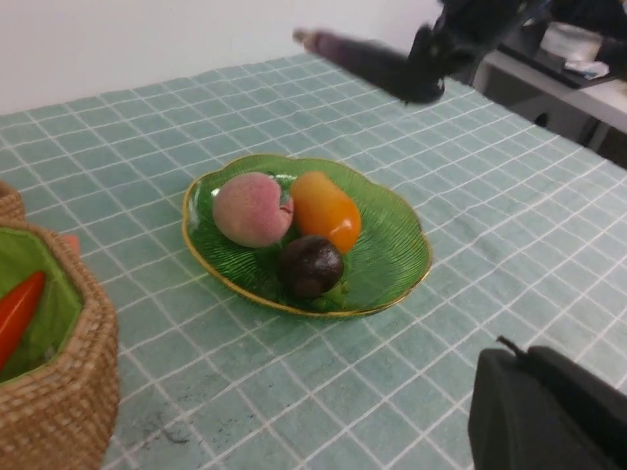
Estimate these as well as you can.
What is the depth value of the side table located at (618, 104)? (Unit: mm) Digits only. 1080
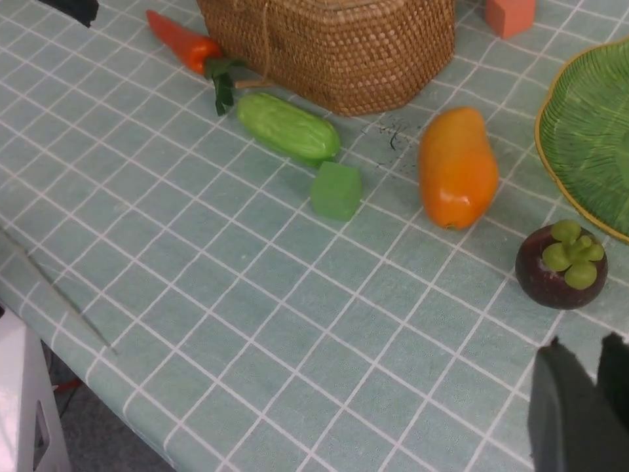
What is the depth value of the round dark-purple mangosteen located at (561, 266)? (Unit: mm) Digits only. 404
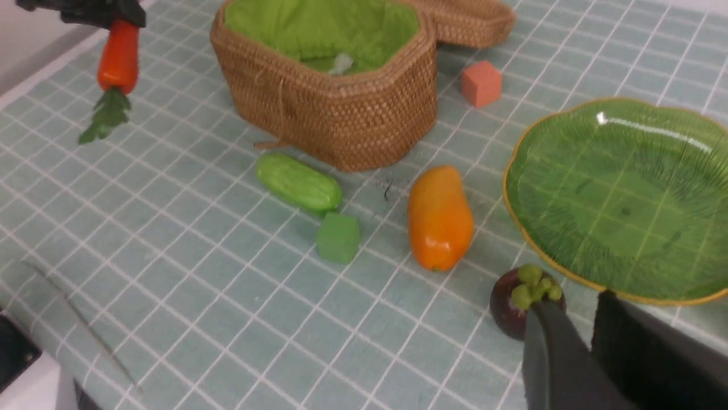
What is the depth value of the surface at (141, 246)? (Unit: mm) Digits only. 589
